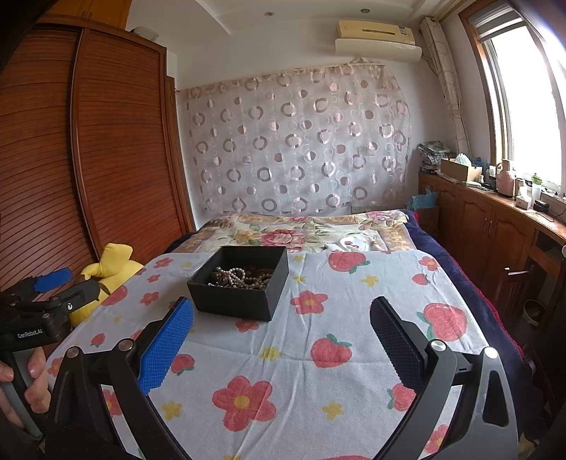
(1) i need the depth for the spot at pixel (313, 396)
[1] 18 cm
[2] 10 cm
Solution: 1
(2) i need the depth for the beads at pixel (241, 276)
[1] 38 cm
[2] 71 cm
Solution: 1
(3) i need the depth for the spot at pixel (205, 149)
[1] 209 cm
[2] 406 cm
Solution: 1
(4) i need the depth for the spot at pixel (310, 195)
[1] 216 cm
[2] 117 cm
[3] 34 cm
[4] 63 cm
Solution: 1
